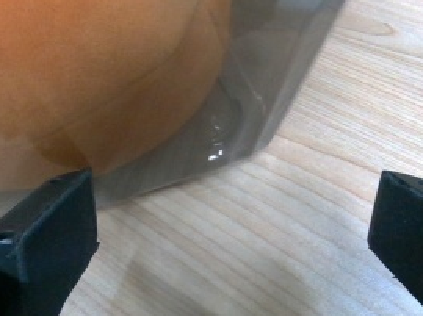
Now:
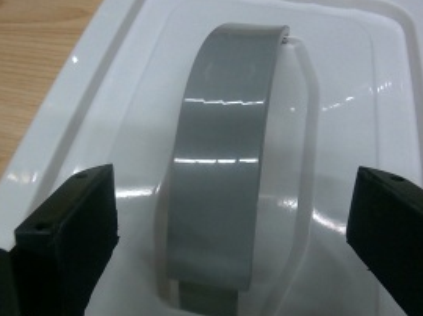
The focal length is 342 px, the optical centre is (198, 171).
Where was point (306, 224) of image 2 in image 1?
out of view
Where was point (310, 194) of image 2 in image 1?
out of view
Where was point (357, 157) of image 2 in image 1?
out of view
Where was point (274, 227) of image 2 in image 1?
out of view
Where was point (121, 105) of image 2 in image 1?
out of view
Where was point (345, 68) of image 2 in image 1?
out of view
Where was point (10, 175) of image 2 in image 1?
out of view
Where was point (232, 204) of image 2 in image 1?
out of view
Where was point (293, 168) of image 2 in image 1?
out of view
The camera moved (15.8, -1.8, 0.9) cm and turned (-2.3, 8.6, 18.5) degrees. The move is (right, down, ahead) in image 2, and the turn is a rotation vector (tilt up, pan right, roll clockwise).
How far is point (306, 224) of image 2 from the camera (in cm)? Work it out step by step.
Same point in image 1: out of view, so can't triangulate
Depth by eye ≈ 12.7 cm
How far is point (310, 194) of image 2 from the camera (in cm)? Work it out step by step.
Same point in image 1: out of view, so can't triangulate
Depth by eye ≈ 13.2 cm
